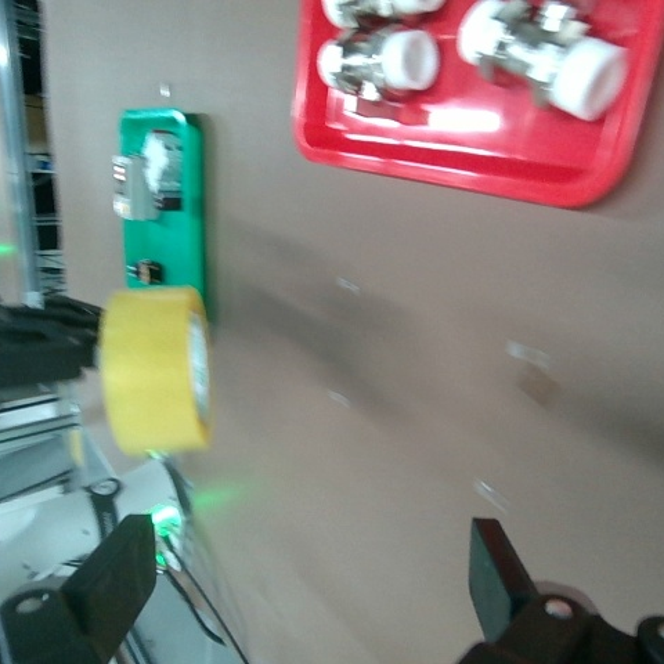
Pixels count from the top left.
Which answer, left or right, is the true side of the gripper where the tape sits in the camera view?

left

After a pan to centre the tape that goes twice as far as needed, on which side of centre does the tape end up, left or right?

right

